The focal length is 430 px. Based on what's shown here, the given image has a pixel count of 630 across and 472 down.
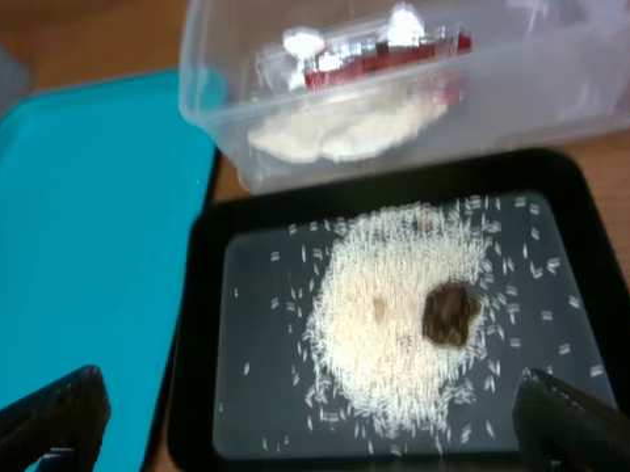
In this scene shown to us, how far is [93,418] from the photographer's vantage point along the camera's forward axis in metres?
0.089

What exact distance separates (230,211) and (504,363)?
21.8 centimetres

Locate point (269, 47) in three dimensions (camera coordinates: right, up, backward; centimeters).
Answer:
(-4.7, 19.5, -43.9)

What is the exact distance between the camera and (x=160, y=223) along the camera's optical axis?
0.387 meters

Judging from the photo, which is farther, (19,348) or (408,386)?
(19,348)

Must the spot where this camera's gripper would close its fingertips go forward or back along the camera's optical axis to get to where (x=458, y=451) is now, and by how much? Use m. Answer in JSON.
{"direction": "forward", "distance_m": 0.153}

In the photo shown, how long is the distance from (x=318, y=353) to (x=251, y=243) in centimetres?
10.8

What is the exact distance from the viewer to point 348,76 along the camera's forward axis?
1.161 ft

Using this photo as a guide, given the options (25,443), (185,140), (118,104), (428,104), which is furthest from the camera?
(118,104)

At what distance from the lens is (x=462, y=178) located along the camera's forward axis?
0.303 m

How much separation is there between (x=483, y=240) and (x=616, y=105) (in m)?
0.141

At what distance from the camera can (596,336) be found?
260 millimetres

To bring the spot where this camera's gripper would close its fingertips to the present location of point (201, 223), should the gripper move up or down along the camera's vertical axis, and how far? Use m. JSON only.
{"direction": "up", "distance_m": 0.044}

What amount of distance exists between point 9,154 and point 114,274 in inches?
10.11

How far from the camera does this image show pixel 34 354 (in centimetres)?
35.5

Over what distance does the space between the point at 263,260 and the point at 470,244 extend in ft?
0.512

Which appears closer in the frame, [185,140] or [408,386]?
[408,386]

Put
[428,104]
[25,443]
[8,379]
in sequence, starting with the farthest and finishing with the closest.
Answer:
[8,379]
[428,104]
[25,443]

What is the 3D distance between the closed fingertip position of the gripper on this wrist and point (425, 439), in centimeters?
19.4

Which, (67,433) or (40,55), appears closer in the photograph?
(67,433)

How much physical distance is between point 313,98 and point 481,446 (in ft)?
0.759

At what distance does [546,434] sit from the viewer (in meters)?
0.084

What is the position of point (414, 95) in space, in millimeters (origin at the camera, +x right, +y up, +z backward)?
(65, 93, -280)

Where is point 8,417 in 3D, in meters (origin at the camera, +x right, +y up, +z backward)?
(-0.050, -0.029, -0.068)

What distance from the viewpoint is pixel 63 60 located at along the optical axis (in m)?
0.565

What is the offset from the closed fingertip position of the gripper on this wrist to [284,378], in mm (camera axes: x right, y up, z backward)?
(-20, -64, -198)

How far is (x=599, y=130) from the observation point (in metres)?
0.315
